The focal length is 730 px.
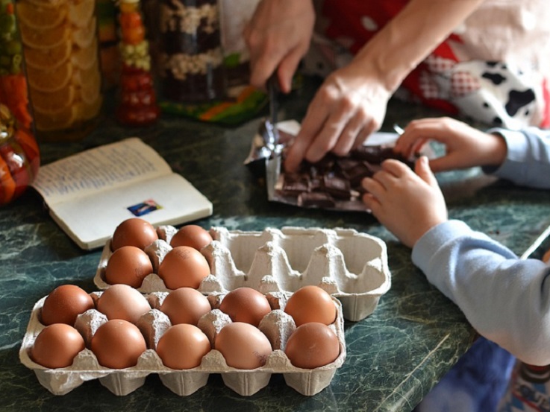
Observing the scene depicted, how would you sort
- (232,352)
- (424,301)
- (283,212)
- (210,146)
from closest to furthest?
(232,352)
(424,301)
(283,212)
(210,146)

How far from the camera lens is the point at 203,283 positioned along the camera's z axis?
0.99 m

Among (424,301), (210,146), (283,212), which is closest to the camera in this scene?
(424,301)

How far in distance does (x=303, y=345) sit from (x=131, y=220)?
369mm

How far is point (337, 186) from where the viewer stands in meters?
1.31

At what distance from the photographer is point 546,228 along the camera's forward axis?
1.28m

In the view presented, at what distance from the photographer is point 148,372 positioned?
0.84 metres

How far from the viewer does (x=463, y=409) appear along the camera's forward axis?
117cm

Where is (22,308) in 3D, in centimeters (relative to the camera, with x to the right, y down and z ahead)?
(-36, 15, 104)

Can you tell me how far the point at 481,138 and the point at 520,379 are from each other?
0.45 metres

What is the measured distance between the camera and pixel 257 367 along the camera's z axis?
33.4 inches

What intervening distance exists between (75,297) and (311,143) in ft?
2.01

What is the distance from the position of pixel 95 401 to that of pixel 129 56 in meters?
0.88

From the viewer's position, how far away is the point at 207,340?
0.87 metres

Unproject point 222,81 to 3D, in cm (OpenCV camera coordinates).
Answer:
(-12, -29, 171)

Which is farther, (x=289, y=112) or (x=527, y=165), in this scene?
(x=289, y=112)

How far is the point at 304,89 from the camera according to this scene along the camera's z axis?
182cm

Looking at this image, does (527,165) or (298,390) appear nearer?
(298,390)

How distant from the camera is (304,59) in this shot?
1858 mm

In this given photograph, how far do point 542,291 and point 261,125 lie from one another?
72cm

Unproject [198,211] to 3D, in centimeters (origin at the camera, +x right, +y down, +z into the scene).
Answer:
(-13, 1, 126)

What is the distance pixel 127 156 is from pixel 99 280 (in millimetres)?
482
